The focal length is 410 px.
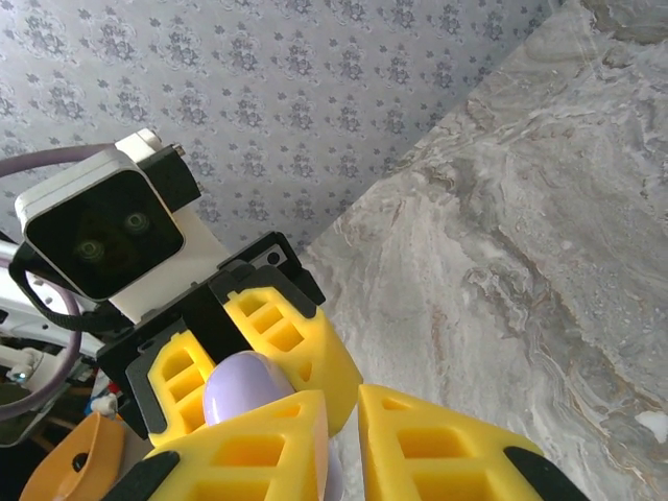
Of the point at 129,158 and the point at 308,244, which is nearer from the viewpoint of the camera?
the point at 129,158

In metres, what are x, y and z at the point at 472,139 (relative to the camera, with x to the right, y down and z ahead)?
(0.207, -0.169, 0.613)

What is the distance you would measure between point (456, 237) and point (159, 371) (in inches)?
17.43

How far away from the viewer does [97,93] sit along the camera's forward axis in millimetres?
589

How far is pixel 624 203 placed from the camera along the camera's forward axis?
0.399 meters

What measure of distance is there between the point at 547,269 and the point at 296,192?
0.464m

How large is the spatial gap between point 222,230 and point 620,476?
2.125 ft

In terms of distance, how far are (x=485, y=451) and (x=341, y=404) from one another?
7.3 cm

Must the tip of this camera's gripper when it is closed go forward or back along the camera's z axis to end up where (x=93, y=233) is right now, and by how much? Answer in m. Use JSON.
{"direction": "forward", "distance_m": 0.046}

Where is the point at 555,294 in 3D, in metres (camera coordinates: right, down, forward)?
(0.213, 0.043, 0.392)

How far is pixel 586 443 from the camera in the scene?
12.22 inches

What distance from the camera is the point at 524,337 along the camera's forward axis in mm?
389

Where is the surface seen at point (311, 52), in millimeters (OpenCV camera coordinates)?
(-38, -314, 643)

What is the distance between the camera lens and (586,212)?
16.54 inches

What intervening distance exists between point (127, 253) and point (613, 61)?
0.613 meters

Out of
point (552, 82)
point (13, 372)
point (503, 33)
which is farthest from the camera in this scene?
point (13, 372)

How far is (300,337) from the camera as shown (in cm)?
13.9

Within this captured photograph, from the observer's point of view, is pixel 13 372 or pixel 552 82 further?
pixel 13 372

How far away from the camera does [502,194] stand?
1.675 ft

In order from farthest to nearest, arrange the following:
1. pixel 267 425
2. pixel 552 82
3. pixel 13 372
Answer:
pixel 13 372 → pixel 552 82 → pixel 267 425

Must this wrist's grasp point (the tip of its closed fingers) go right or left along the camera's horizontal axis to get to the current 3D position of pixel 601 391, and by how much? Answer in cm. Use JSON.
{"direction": "right", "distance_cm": 21.2}

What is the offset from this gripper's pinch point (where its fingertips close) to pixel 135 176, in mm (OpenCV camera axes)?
(-70, -61, 46)

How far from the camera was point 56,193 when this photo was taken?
13.3cm

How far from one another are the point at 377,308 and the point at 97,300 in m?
0.422

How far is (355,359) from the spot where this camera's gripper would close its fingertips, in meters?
0.438

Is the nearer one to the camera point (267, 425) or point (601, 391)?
point (267, 425)

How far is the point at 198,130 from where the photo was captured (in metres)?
0.653
